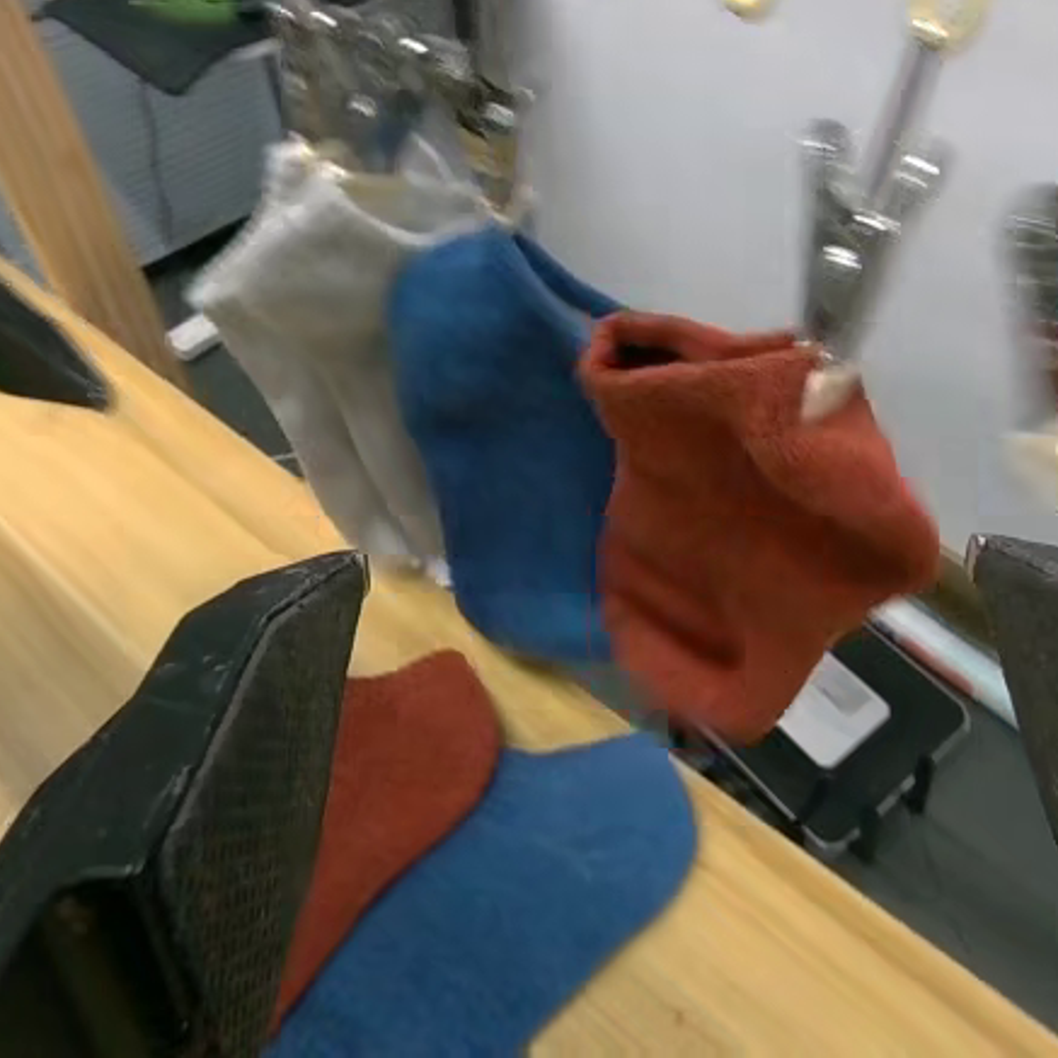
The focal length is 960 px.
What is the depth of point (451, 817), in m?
0.324
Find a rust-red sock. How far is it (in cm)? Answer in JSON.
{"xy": [405, 817], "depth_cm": 32.5}
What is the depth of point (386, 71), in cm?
26.5
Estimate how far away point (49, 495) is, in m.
0.437
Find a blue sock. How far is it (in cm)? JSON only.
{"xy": [572, 853], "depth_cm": 31.8}
